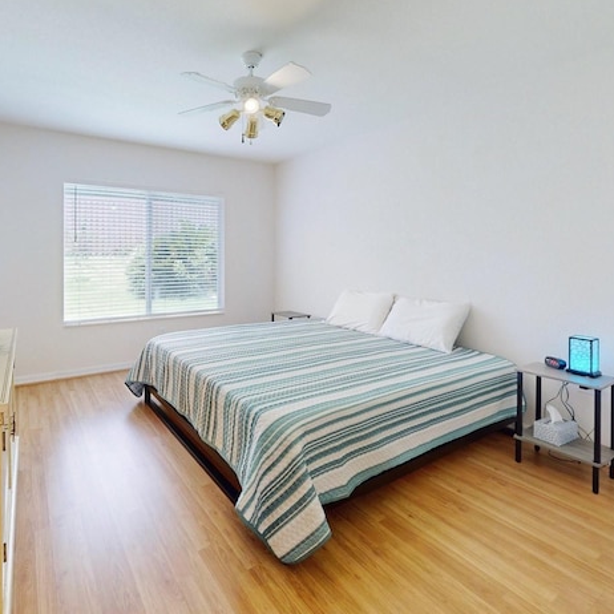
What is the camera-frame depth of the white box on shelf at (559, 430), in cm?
234.6
